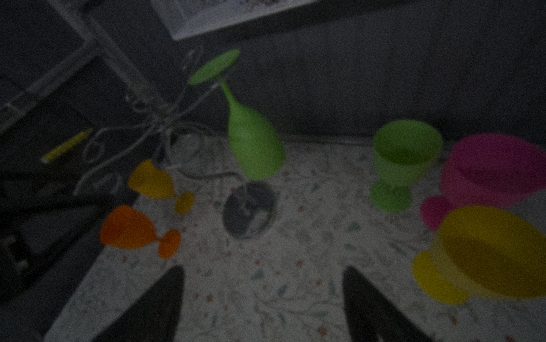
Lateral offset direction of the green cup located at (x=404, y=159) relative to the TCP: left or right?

right

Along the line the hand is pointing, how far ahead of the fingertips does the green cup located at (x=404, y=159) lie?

about 24.5 centimetres

